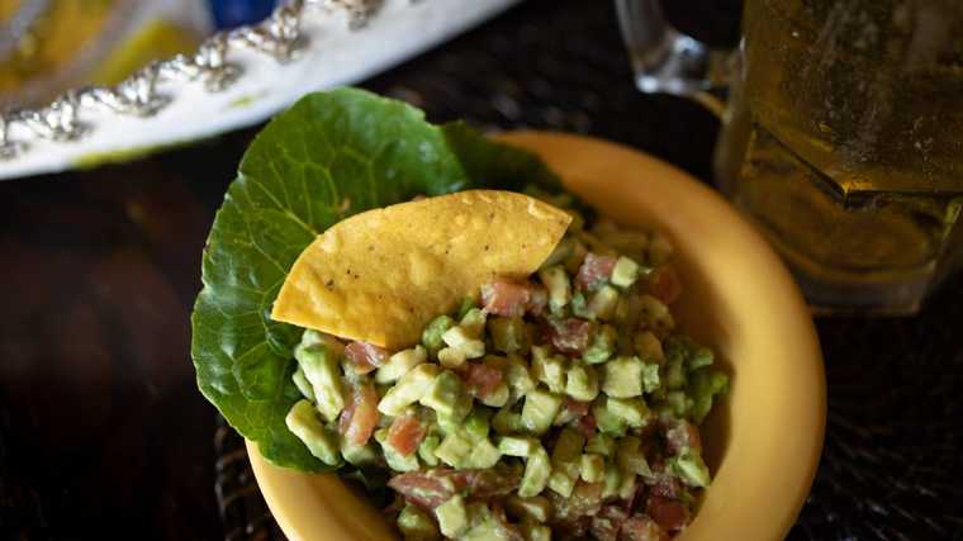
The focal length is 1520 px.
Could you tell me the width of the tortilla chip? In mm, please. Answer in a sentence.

The tortilla chip has a width of 33 mm.

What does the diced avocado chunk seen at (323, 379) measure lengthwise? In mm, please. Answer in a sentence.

The actual length of the diced avocado chunk seen at (323, 379) is close to 21 mm.

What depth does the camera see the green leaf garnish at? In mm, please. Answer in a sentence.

The range from the camera to the green leaf garnish is 457 mm.

